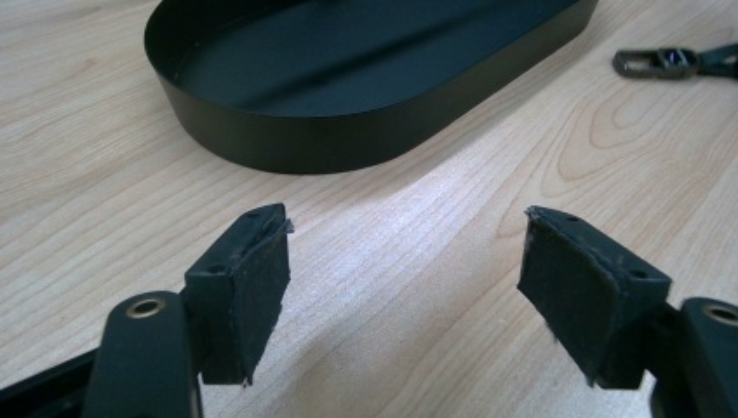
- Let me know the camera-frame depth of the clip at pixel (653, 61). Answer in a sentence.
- In this image, the depth of the clip at pixel (653, 61) is roughly 21.1 centimeters.
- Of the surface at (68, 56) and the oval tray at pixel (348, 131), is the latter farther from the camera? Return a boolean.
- False
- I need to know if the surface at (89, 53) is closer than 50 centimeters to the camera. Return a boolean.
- True
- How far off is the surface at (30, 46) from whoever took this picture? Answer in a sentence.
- The distance between the lens and the surface at (30, 46) is 21.2 centimeters.
